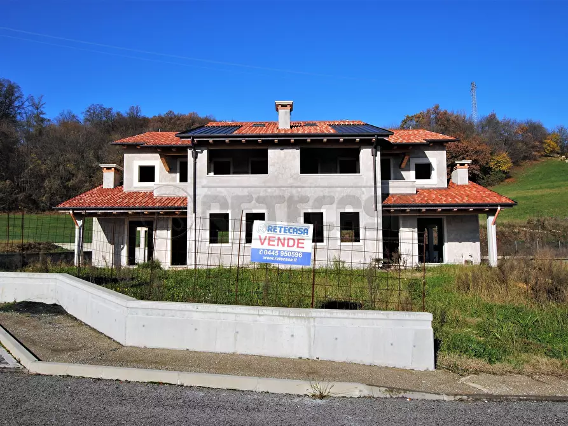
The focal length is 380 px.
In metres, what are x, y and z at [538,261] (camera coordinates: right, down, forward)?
(7.21, 1.36, 10.88)

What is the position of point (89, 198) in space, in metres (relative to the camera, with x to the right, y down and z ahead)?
(-9.44, -0.69, 18.62)

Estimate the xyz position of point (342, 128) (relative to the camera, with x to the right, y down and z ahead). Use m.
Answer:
(2.66, -3.84, 17.48)

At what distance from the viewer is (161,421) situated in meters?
4.15

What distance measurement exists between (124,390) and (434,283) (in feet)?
34.2

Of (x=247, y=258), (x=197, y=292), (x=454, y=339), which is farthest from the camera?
(x=247, y=258)

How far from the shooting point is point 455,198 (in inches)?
693

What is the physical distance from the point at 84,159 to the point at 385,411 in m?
48.2

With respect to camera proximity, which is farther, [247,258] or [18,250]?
[18,250]

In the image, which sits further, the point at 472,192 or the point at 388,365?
the point at 472,192

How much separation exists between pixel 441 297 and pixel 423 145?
11.4 meters

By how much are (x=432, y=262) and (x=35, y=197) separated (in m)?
39.1

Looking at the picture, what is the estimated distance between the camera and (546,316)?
8.33 metres

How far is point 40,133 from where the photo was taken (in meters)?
48.3

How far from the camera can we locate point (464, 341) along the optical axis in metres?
6.98

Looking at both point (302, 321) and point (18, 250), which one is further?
point (18, 250)

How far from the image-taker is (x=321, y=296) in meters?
8.36

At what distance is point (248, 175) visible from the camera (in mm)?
16312

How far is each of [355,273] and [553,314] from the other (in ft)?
15.0

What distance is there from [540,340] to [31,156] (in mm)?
49037

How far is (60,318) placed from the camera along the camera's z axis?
26.9 ft

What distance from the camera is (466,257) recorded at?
58.7 ft

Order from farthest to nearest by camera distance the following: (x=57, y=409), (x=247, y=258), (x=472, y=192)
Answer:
(x=472, y=192) > (x=247, y=258) > (x=57, y=409)
